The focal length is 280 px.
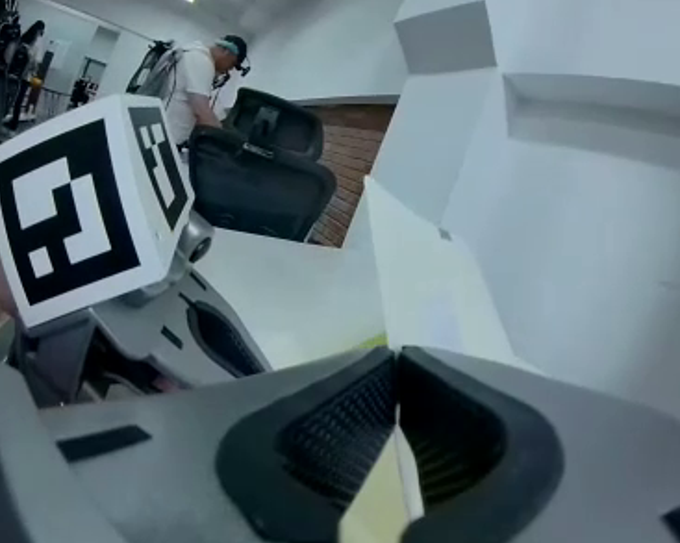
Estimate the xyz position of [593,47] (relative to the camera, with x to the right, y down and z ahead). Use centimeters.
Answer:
(61.6, -53.6, 35.7)

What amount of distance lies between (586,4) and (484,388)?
3.248 feet

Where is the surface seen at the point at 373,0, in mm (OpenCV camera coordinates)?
(119, -1646, 1210)

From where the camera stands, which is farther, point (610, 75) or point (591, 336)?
point (591, 336)

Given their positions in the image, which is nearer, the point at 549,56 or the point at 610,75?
the point at 610,75

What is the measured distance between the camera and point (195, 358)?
0.430 ft

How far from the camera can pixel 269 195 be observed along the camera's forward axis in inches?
35.69

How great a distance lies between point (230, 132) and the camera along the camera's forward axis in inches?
30.56

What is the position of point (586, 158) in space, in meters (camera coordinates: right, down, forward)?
(0.661, -0.280, 0.521)

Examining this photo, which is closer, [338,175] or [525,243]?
[525,243]

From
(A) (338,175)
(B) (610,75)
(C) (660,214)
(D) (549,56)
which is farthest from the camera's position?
(A) (338,175)

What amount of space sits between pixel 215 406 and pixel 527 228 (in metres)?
0.842

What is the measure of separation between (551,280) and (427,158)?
1.695 ft

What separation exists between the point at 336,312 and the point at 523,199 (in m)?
0.625

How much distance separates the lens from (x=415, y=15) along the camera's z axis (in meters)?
0.637

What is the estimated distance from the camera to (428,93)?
776 mm

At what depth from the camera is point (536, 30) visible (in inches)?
18.53

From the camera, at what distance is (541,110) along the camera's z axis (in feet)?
2.000

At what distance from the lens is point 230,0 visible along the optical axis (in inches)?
115.89

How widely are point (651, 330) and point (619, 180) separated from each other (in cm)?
39.0

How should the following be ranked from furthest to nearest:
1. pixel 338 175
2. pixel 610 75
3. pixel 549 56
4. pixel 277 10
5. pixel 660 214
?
pixel 277 10 → pixel 338 175 → pixel 549 56 → pixel 660 214 → pixel 610 75

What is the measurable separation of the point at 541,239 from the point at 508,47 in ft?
1.947

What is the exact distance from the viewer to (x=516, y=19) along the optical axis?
0.494 m
